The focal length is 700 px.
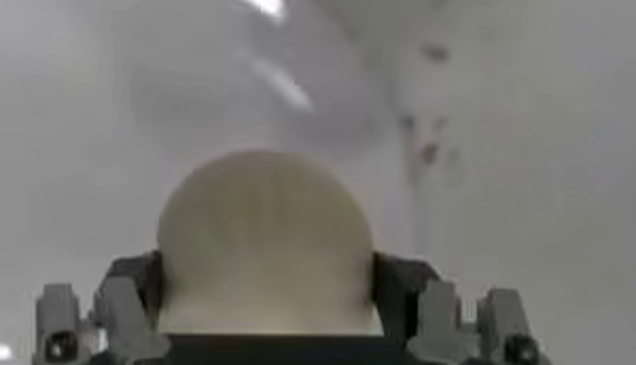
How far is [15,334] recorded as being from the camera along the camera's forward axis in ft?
1.04

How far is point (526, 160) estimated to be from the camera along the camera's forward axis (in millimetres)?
386

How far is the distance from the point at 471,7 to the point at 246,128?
0.14m

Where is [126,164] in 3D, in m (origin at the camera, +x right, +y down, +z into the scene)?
(-0.091, -0.008, 0.327)

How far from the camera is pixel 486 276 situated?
0.38 metres

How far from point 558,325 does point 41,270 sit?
10.36 inches

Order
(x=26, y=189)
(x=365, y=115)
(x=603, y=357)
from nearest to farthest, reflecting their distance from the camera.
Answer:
(x=26, y=189)
(x=365, y=115)
(x=603, y=357)

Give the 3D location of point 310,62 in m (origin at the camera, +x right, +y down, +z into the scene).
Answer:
(-0.004, -0.060, 0.347)

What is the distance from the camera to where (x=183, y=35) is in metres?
0.33

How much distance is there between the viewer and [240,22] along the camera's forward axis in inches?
13.32

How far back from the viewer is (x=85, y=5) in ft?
1.05

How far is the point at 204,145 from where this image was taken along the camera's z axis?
33.5 cm

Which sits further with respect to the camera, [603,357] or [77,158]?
[603,357]

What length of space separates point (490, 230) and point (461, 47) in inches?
3.79

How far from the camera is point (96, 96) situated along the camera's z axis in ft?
1.06

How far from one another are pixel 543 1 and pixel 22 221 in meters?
0.29

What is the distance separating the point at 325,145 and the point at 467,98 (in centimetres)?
8.5

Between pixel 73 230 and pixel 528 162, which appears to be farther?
pixel 528 162

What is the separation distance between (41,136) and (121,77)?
4.7cm

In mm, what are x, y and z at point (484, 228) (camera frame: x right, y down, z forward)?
(85, 23, 380)

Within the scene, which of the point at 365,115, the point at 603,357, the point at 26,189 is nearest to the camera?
the point at 26,189

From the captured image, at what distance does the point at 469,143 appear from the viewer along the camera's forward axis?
0.38 m
